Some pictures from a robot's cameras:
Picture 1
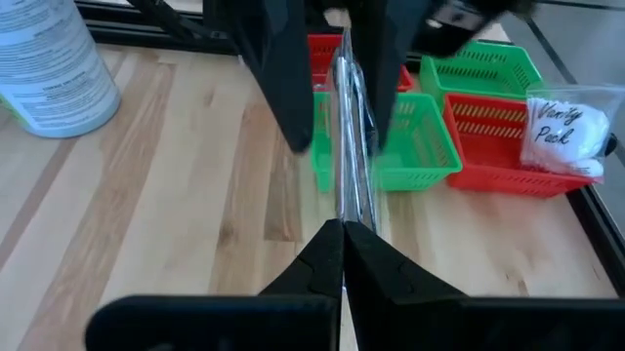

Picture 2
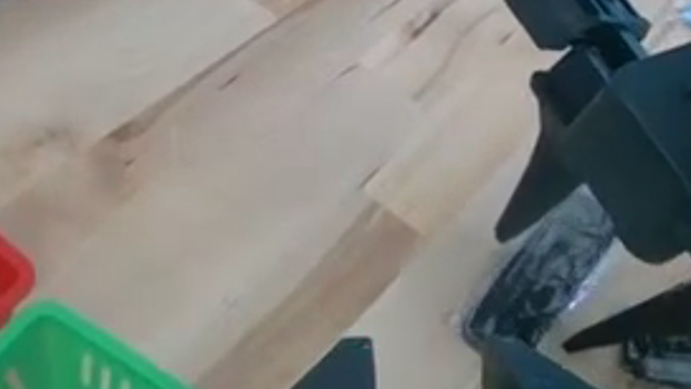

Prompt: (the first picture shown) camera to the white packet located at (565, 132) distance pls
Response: 33.2 centimeters

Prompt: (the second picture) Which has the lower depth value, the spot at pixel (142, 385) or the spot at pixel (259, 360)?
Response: The spot at pixel (142, 385)

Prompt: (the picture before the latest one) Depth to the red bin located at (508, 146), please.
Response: 41.5 centimeters

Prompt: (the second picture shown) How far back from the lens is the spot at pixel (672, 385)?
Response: 32.4 centimeters

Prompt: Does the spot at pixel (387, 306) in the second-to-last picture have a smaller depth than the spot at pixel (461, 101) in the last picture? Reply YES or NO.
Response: YES

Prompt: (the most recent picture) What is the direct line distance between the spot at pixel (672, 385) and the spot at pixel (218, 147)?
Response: 21.2 centimeters

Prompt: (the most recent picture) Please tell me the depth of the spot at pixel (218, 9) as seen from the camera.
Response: 41.0 centimeters

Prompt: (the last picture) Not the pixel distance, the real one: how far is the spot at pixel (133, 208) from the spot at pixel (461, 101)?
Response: 16.7 centimeters

